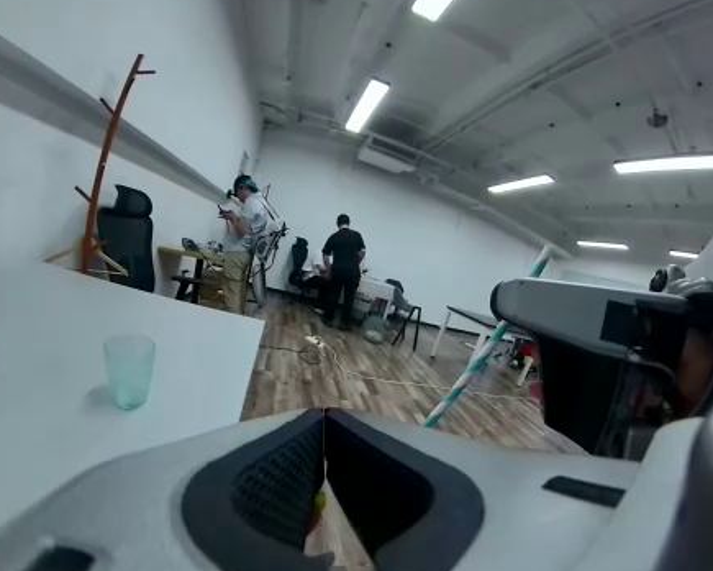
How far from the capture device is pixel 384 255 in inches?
191.69

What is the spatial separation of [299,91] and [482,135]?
287.8cm

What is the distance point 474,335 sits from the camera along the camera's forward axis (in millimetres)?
5413

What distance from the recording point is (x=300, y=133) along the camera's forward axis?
161.97 inches

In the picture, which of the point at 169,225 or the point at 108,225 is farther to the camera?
the point at 169,225

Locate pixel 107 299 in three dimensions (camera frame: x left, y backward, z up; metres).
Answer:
(0.744, -0.529, -0.039)

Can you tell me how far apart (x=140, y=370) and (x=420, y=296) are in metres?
5.22

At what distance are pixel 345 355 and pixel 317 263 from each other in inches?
73.31

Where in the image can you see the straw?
(464,379)

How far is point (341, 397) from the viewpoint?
1804 millimetres

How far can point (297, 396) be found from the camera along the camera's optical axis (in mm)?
1648

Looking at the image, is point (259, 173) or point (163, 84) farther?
point (259, 173)

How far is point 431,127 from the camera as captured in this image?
3548 millimetres

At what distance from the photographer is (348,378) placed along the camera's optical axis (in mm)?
2148

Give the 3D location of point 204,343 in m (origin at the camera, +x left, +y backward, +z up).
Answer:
(0.373, -0.532, -0.145)

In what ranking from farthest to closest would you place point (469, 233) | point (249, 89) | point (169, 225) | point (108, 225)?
point (469, 233) → point (249, 89) → point (169, 225) → point (108, 225)

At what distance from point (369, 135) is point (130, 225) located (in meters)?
3.70

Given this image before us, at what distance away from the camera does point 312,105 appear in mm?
3394
